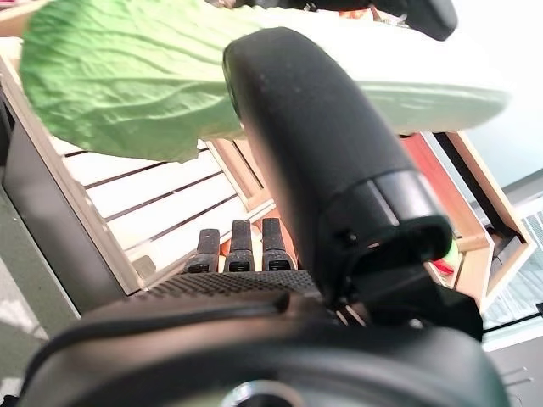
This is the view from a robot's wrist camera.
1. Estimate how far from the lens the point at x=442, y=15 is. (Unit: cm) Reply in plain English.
About 16.3 centimeters.
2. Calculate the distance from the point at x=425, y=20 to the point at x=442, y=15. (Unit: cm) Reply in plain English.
Roughly 1.0 centimeters.
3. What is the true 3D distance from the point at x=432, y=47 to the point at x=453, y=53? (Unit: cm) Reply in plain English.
Looks like 1.6 centimeters.
